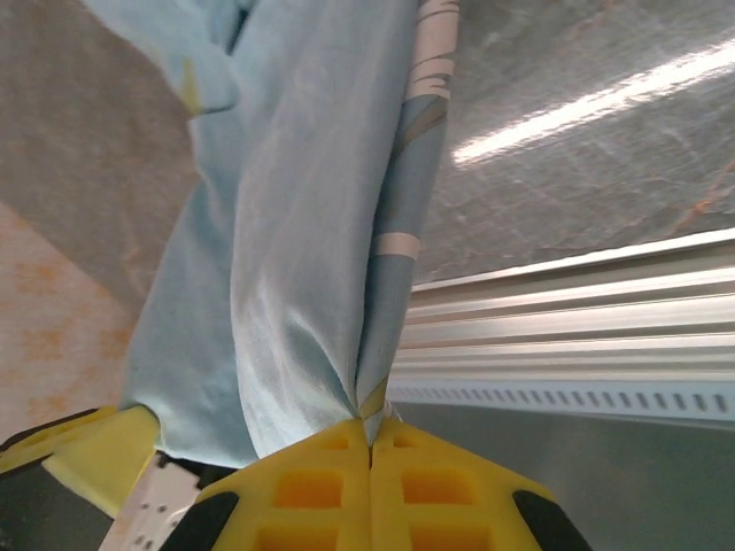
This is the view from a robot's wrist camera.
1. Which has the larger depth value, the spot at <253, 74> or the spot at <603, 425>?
Farther: the spot at <603, 425>
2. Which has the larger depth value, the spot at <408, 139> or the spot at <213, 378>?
Farther: the spot at <213, 378>
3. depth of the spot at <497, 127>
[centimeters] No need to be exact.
It's about 22 cm away.
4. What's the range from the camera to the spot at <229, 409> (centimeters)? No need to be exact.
It's about 19 cm away.
